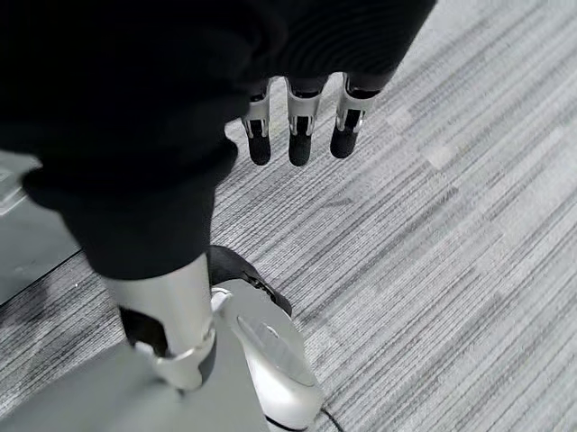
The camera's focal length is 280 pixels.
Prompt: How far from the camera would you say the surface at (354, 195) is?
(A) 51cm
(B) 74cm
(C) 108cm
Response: A

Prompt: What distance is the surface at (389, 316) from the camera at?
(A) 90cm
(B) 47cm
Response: B

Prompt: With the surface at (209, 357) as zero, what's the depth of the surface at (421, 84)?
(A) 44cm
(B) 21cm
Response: A

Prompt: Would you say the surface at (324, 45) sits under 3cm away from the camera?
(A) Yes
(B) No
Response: B

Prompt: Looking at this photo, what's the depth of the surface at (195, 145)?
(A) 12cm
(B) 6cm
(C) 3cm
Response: B

